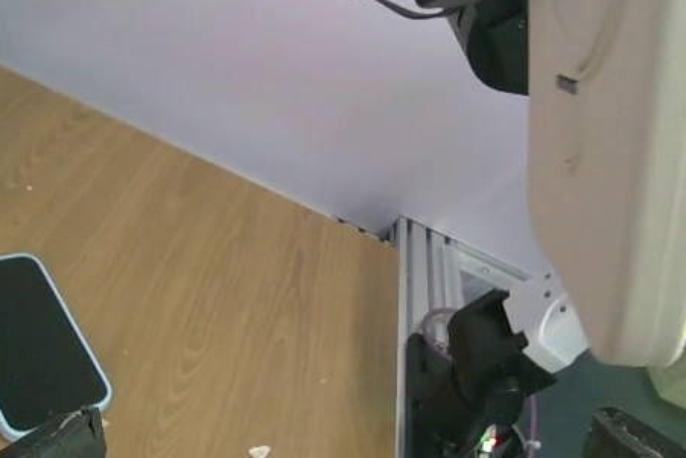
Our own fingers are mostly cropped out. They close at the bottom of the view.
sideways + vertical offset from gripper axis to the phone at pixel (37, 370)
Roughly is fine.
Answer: 0.21 m left, 0.19 m down
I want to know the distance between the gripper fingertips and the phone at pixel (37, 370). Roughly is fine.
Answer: 0.39 m
